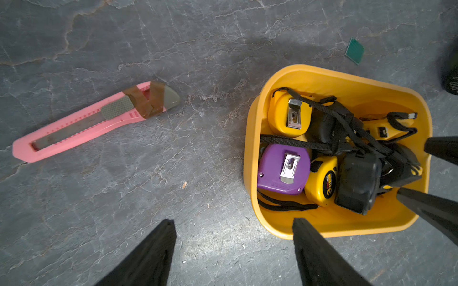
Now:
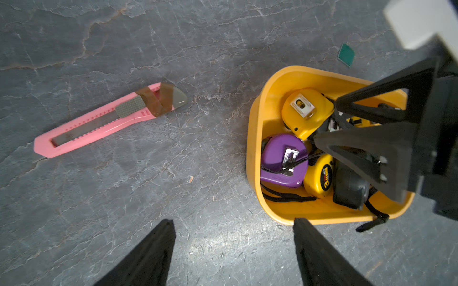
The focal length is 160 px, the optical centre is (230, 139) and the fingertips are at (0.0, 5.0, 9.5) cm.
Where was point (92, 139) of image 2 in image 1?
[76, 143]
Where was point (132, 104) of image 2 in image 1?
[119, 104]
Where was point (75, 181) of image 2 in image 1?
[59, 187]
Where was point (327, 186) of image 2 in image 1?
[330, 194]
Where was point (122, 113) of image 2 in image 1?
[108, 115]
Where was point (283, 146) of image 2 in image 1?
[283, 151]
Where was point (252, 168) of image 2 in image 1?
[249, 174]
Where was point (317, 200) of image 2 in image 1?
[319, 208]
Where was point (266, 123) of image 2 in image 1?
[264, 125]
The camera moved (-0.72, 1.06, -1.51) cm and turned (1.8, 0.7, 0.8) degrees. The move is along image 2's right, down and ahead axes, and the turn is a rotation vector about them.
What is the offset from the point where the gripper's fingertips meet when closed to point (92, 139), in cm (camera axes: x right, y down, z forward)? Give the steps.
Same point in image 1: (76, 143)
Lens distortion: small
Corrected for the turn = (76, 143) rotated by (-1.8, -0.7, -0.8) degrees = (72, 150)
Disparity in x = 72 - 92 = -20 px
Pixels from centre = 72 - 230 = -158 px
Depth = (focal length * move right - pixels from centre * move ahead) / disparity = (160 * (-0.72) - (-158) * (-1.51)) / (-20) = (-115.2 - 238.58) / (-20) = -353.78 / (-20) = 17.7 cm
Right of the camera = (x - centre x) * depth / focal length = (92 - 230) * 17.7 / 160 = -15.3 cm
Down from the camera = (y - centre y) * depth / focal length = (139 - 139) * 17.7 / 160 = 0.0 cm
Offset = (right, down, depth) - fingertips = (-15.3, 0.0, 17.7) - (0.0, 5.0, 9.5) = (-15.3, -5.0, 8.2) cm
Is that point where the fingertips would close? no
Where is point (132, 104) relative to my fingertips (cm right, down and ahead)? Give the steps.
Same point in image 1: (119, 104)
Lens distortion: small
Corrected for the turn = (119, 104) rotated by (-1.8, -0.7, -0.8) degrees = (116, 111)
Disparity in x = 116 - 132 = -16 px
Pixels from centre = 116 - 230 = -114 px
Depth = (focal length * move right - pixels from centre * move ahead) / disparity = (160 * (-0.72) - (-114) * (-1.51)) / (-16) = (-115.2 - 172.14) / (-16) = -287.34 / (-16) = 18.0 cm
Right of the camera ≈ -11.1 cm
Down from the camera ≈ -3.7 cm
Offset = (right, down, depth) - fingertips = (-11.1, -3.7, 18.0) - (0.0, 5.0, 9.5) = (-11.1, -8.7, 8.5) cm
Is that point where the fingertips would close? no
